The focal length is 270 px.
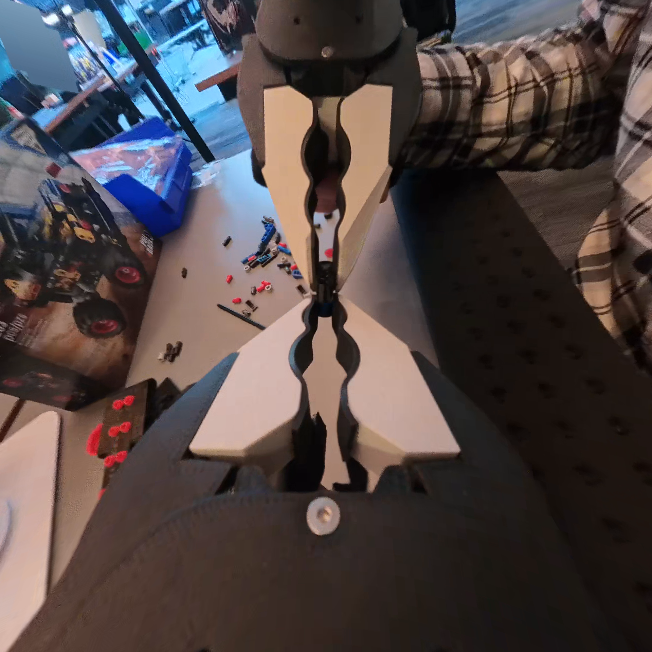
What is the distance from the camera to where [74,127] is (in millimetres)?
1885

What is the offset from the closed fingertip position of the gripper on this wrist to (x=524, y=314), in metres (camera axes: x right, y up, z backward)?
(0.133, -0.008, -0.033)

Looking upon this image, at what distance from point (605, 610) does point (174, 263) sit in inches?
19.56

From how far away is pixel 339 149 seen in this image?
0.481ft

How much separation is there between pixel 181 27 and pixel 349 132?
6713 millimetres

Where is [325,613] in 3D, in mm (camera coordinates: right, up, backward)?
(0, -41, -39)

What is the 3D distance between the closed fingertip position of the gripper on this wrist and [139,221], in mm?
412

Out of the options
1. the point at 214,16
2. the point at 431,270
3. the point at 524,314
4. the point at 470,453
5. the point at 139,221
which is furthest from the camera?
the point at 214,16

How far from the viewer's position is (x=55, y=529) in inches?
9.51

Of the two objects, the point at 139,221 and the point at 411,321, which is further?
the point at 139,221

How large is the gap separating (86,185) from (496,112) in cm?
45.8

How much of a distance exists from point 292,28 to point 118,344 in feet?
1.09

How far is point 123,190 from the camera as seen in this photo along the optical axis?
15.27 inches

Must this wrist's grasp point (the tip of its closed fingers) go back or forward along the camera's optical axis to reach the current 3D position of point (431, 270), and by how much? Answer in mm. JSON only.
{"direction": "forward", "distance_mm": 78}

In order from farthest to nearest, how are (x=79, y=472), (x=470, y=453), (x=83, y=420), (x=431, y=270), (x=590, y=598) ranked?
(x=83, y=420) > (x=79, y=472) > (x=431, y=270) > (x=590, y=598) > (x=470, y=453)

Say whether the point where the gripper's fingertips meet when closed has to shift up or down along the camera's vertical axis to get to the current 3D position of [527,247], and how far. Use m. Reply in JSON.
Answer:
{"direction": "up", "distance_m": 0.045}

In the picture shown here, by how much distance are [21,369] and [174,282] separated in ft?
0.59

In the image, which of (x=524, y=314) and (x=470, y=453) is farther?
(x=524, y=314)

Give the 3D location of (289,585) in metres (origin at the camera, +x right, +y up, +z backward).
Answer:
(-0.006, -0.039, -0.041)

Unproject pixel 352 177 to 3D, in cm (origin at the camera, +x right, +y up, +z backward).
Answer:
(1.3, 7.0, -13.0)

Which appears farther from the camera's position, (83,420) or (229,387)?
(83,420)

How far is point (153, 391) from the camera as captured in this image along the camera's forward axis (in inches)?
6.75

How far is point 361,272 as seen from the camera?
27.8cm

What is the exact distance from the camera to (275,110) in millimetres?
135

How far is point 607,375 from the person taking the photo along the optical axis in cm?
15.3

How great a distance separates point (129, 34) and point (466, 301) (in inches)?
61.44

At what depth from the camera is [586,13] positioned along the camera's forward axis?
0.20m
